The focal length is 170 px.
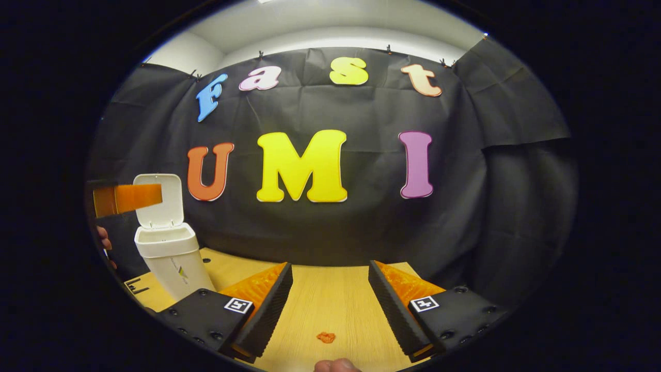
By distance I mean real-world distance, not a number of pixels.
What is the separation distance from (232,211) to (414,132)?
0.90m

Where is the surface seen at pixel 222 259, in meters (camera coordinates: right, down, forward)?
(-0.549, 0.391, 0.633)

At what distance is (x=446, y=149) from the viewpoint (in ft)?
2.00

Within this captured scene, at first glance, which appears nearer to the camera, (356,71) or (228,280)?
(228,280)

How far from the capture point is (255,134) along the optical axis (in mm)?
626

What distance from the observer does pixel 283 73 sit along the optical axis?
0.63m

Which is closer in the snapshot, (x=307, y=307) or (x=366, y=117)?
(x=307, y=307)

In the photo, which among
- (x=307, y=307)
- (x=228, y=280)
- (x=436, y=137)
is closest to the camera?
(x=307, y=307)

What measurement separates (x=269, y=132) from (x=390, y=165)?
522 millimetres

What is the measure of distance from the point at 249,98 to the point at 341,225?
2.631 feet

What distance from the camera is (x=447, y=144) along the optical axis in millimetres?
607

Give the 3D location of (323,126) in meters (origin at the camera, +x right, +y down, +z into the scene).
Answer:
(-0.035, -0.296, 0.628)

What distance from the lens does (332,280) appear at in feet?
1.89

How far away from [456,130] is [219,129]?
3.806 feet

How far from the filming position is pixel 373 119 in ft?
2.05

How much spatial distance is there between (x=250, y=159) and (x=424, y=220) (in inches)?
32.04

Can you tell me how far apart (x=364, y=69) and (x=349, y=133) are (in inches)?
19.25

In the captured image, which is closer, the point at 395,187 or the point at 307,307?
the point at 307,307

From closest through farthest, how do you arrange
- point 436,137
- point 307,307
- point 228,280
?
point 307,307
point 228,280
point 436,137

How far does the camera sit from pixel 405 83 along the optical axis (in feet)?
2.07

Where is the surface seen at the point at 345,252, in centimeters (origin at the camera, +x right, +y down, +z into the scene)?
(6.2, 30.4, 67.3)

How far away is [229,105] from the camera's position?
0.62 meters

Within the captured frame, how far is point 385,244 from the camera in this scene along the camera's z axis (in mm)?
666
